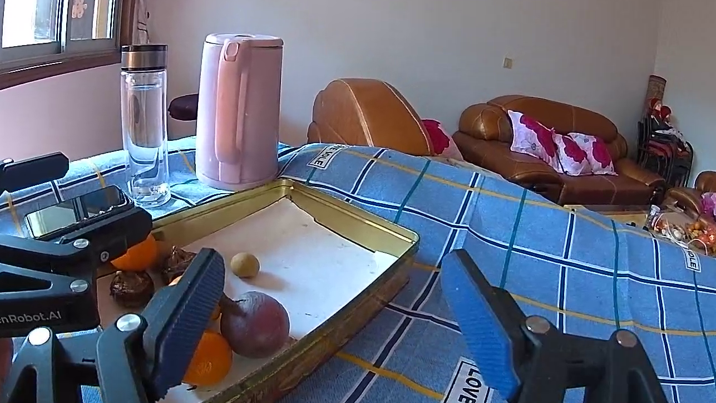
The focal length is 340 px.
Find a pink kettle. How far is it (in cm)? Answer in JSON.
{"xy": [238, 112], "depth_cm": 42.7}
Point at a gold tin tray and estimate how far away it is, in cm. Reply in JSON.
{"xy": [355, 218], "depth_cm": 38.4}
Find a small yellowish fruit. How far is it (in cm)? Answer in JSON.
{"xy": [245, 264], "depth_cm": 30.1}
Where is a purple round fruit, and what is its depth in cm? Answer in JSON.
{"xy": [255, 324], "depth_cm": 20.4}
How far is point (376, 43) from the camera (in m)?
2.48
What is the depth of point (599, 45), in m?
2.59
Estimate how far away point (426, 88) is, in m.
2.62
